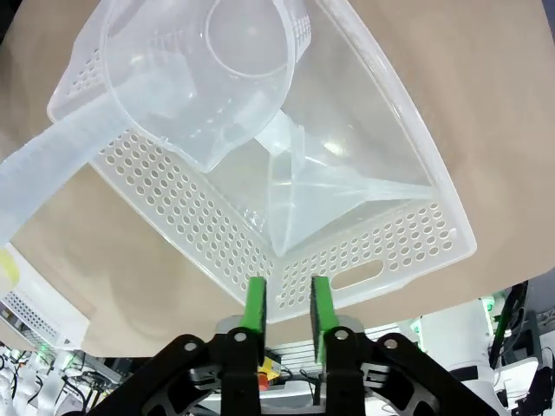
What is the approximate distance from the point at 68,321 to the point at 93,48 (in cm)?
61.9

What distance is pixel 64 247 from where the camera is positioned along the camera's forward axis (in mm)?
437

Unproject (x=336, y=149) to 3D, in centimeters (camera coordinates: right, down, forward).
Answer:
(4.9, -5.5, 26.3)

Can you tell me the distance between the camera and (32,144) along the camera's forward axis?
0.120m

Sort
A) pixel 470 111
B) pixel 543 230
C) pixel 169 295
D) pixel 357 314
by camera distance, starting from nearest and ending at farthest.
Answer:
pixel 470 111 → pixel 543 230 → pixel 357 314 → pixel 169 295

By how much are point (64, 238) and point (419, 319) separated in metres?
0.662

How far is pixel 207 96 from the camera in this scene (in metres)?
0.250

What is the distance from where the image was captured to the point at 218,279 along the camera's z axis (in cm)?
28.0

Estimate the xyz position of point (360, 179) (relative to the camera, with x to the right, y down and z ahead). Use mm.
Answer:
(73, -30, 276)

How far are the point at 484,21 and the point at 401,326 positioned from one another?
60.0 cm

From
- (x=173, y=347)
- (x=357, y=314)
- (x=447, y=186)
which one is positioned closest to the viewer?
(x=173, y=347)

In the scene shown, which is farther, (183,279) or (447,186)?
(183,279)

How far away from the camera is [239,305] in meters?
0.431

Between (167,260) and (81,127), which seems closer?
(81,127)

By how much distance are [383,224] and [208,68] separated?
0.690 feet

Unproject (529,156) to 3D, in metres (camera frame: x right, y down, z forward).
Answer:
(0.233, -0.053, 0.223)

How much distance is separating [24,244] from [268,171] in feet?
1.757

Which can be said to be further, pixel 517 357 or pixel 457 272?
pixel 517 357

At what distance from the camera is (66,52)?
0.771ft

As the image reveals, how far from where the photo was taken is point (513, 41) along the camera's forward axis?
170 millimetres

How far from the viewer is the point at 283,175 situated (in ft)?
0.944

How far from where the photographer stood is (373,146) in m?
0.254

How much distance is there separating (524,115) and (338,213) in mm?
203
